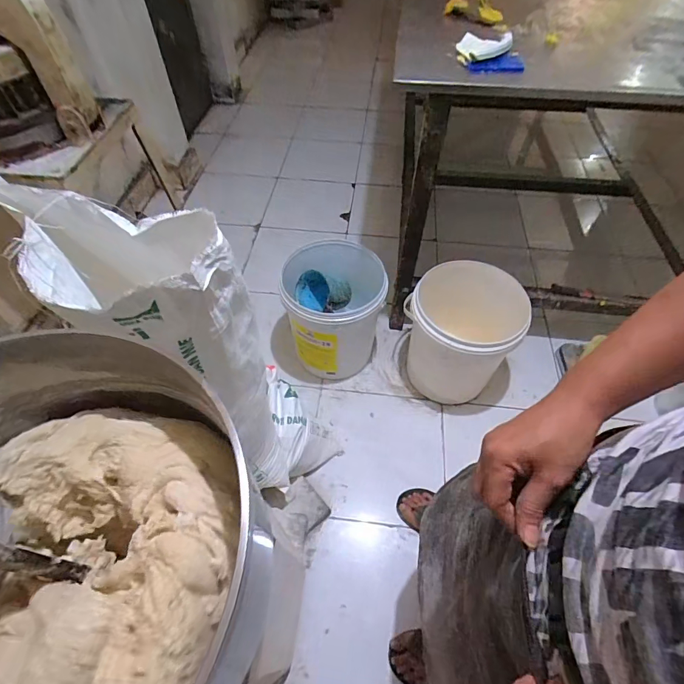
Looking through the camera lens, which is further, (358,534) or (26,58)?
(358,534)

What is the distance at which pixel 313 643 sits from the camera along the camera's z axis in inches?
37.73

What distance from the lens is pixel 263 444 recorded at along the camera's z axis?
3.285ft

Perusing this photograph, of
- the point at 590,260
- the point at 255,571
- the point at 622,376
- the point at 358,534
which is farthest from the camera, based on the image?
the point at 590,260

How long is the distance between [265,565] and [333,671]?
0.910 ft

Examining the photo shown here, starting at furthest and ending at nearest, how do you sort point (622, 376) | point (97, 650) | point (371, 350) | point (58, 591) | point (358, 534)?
point (371, 350) > point (358, 534) > point (58, 591) > point (97, 650) > point (622, 376)

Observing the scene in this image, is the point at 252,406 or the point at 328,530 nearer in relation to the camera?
the point at 252,406

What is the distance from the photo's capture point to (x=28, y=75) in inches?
33.47

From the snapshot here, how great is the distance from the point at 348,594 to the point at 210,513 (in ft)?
2.357

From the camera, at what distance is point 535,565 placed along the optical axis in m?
0.310

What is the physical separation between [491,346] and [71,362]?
89.8cm

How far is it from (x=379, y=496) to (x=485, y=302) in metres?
0.648

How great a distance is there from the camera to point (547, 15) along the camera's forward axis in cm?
97.9

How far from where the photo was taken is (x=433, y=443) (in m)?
1.274

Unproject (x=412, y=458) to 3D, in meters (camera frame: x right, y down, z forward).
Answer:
(0.219, 0.360, 1.246)

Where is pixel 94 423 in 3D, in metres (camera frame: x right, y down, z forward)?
(-0.340, 0.111, 0.553)

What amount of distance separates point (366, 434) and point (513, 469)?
0.985 m

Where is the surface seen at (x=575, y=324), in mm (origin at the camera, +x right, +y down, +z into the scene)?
(867, -67, 1494)

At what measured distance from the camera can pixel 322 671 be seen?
0.929m

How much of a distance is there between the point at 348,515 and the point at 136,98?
1940mm

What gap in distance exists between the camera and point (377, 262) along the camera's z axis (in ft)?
4.215

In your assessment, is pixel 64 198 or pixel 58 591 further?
pixel 64 198

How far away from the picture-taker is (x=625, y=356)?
30.4cm
